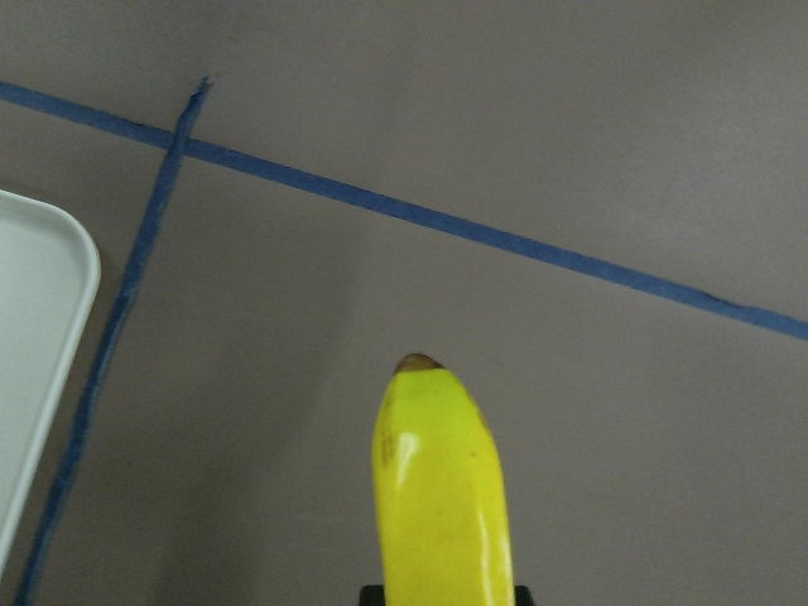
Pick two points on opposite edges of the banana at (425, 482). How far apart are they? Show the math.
Real size ≈ 3.4 cm
Endpoints: (373, 488), (502, 475)
Size in pixels = √((502 − 373)² + (488 − 475)²) = 130 px
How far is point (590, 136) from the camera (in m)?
0.322
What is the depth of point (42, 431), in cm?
28.4
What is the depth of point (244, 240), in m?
0.306
